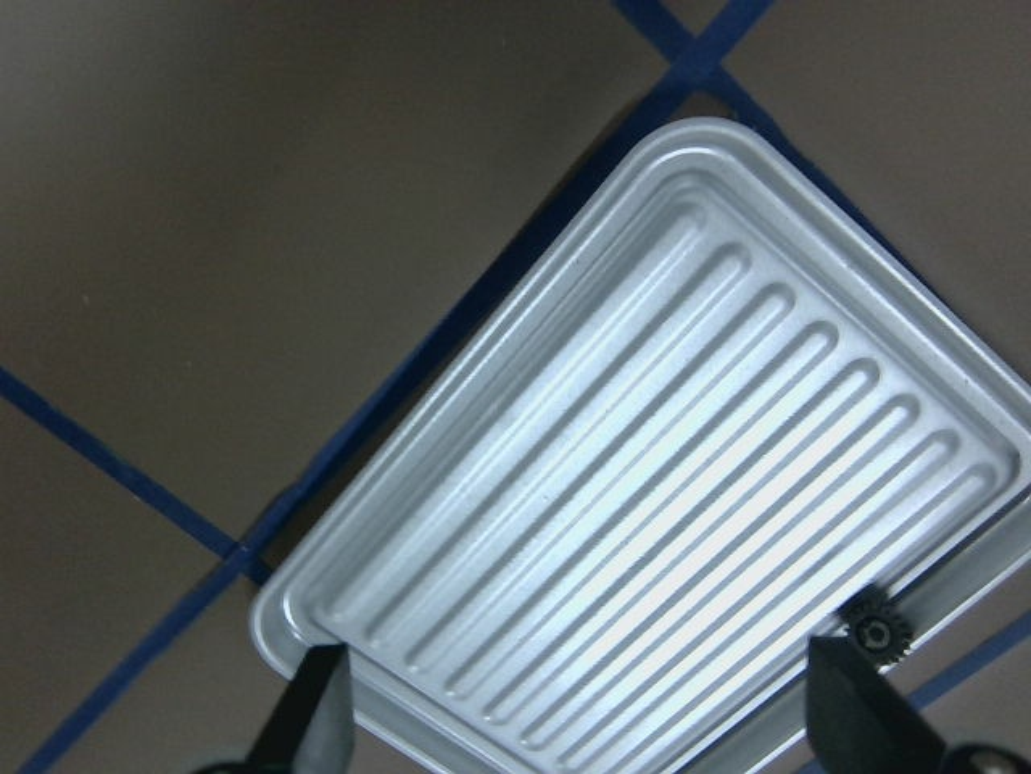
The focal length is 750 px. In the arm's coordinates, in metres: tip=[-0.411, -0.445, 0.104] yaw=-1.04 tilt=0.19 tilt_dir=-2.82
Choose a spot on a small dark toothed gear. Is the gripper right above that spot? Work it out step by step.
Small dark toothed gear: pixel (878, 629)
Spot straight below the gripper: (564, 454)
Offset right in the picture ≈ 0.116 m
Offset up in the picture ≈ -0.068 m
Picture right, in the arm's axes = (cos(yaw), sin(yaw)) = (cos(-1.04), sin(-1.04)) = (0.506, -0.862)
Picture up, in the arm's axes = (-sin(yaw), cos(yaw)) = (0.862, 0.506)
Move = offset right × picture right + offset up × picture up = 0.116 × (0.506, -0.862) + (-0.068) × (0.862, 0.506) = (0.000, -0.134) m
Target = tip + move = (-0.411, -0.445) + (0.000, -0.134) = (-0.411, -0.579) m
Length of the move = √(0.000² + (-0.134)²) = 0.134 m
Lined up (within 0.02 m)? 0.134 ≥ 0.02, so no
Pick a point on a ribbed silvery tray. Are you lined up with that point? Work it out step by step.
Ribbed silvery tray: pixel (717, 423)
Spot straight below the gripper: (564, 454)
Offset right in the picture ≈ 0.054 m
Offset up in the picture ≈ 0.011 m
Picture right, in the arm's axes = (cos(yaw), sin(yaw)) = (cos(-1.04), sin(-1.04)) = (0.506, -0.862)
Picture up, in the arm's axes = (-sin(yaw), cos(yaw)) = (0.862, 0.506)
Move = offset right × picture right + offset up × picture up = 0.054 × (0.506, -0.862) + 0.011 × (0.862, 0.506) = (0.037, -0.041) m
Target = tip + move = (-0.411, -0.445) + (0.037, -0.041) = (-0.374, -0.486) m
Length of the move = √(0.037² + (-0.041)²) = 0.055 m
Lined up (within 0.02 m)? 0.055 ≥ 0.02, so no
